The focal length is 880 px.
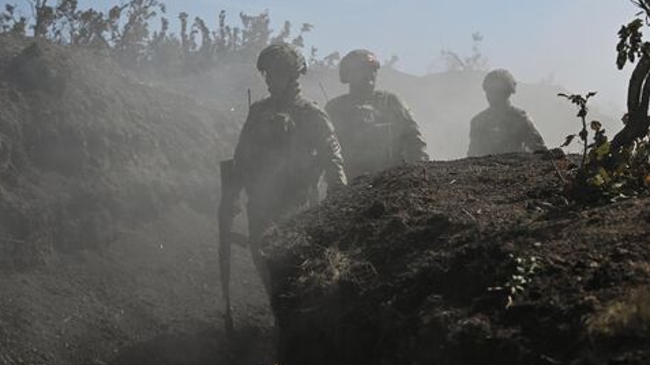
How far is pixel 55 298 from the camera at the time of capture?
29.3 ft

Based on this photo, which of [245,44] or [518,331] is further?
[245,44]

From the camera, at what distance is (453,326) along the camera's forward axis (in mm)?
2937

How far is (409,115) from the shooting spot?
9.72 meters

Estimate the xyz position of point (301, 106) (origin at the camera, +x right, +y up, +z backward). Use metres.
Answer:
(-0.22, 0.71, -8.28)

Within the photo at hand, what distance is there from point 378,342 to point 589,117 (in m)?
19.6

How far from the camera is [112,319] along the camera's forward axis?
8949 millimetres

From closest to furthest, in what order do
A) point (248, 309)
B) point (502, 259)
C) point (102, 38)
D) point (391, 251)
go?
point (502, 259) < point (391, 251) < point (248, 309) < point (102, 38)

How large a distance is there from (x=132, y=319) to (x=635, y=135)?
617 cm

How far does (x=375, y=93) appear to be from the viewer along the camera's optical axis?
9.63m

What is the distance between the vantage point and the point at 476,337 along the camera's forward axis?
9.19 feet

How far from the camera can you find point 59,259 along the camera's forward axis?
9696 millimetres

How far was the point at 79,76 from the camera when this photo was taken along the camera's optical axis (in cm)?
1197

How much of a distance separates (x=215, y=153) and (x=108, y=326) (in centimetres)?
472

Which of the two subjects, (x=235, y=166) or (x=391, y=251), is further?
(x=235, y=166)

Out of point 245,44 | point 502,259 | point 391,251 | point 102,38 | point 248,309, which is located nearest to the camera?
point 502,259

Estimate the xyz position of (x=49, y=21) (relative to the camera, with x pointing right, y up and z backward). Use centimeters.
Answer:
(-445, 261, -1429)

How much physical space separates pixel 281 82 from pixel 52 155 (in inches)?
147

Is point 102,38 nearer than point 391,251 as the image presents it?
No

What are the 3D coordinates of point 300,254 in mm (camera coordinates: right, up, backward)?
(-122, -357, -4419)

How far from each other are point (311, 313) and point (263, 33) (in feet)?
57.3

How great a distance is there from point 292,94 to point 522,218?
4.97 meters

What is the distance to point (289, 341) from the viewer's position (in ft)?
13.9
